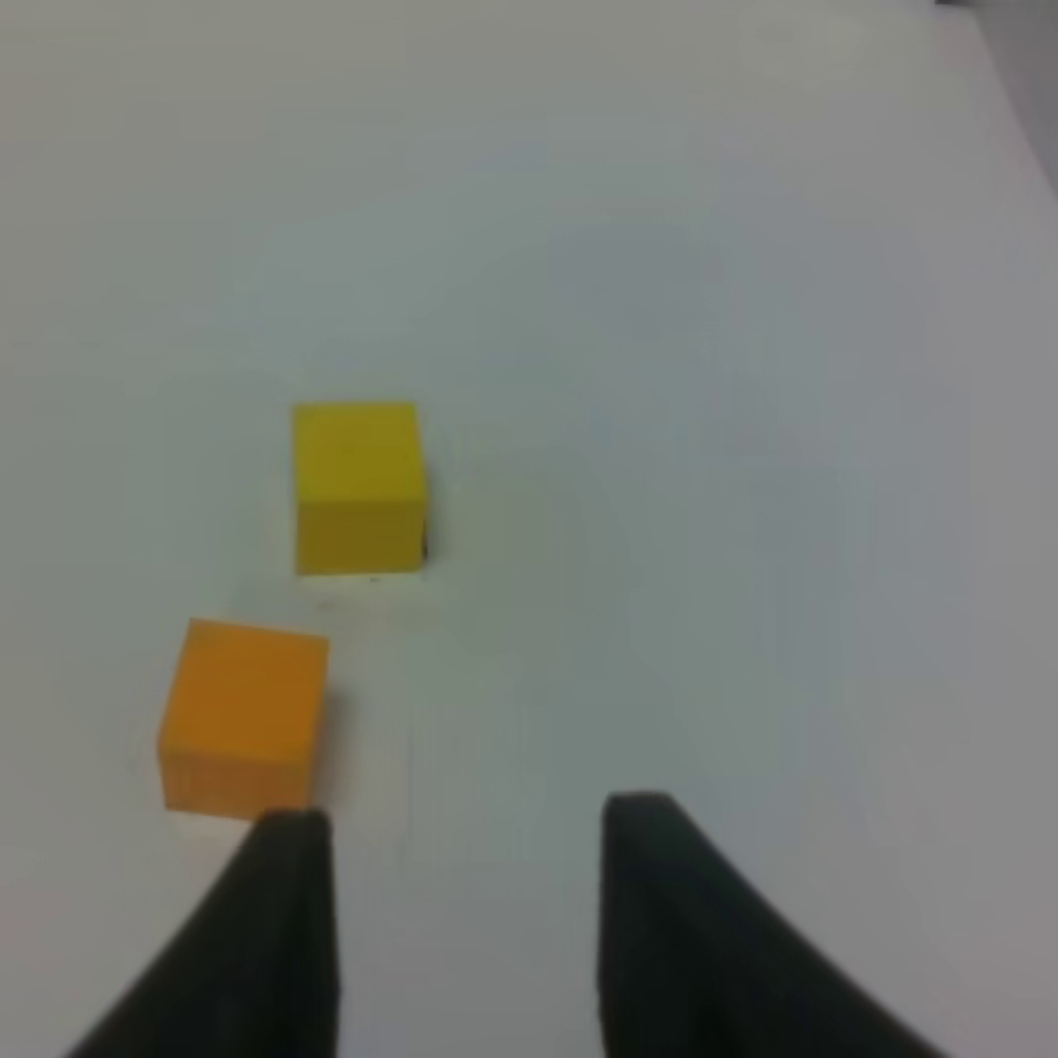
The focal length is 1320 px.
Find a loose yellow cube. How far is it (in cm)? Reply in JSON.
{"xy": [358, 486], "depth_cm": 40.2}
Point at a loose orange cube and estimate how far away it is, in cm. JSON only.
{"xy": [243, 717], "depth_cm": 35.3}
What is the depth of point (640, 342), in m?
0.51
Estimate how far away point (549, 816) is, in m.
0.38
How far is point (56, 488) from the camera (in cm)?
44.5
